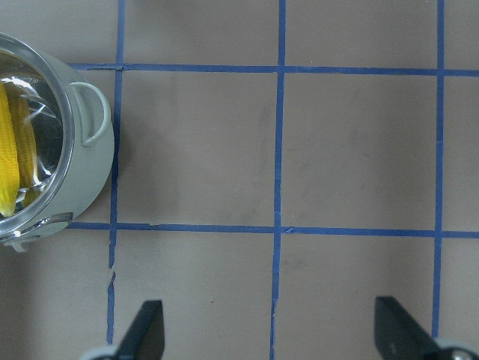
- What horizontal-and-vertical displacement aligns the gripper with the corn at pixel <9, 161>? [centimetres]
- 31.2 cm to the left and 5.3 cm up
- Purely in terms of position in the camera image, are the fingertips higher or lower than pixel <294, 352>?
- higher
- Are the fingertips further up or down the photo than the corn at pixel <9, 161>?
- down
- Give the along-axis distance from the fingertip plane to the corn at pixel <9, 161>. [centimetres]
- approx. 28.8 cm
